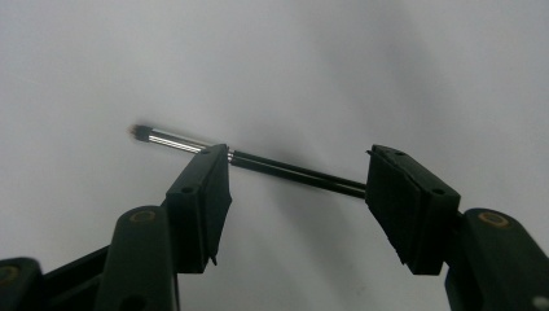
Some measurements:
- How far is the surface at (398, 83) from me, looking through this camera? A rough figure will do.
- 14 cm.
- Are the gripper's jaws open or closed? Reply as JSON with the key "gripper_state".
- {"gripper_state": "open"}
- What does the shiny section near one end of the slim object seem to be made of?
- It seems to be made of metal.
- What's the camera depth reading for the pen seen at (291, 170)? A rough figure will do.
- 14 cm.
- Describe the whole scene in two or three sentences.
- A slim black pen-like object with a silver section and a dark tip lies on a plain, pale surface. Two black gripper fingers reach in from the bottom of the view, one on each side. Soft shadows fall across the surface, and no other objects are in view.
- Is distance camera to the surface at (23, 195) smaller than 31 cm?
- Yes.
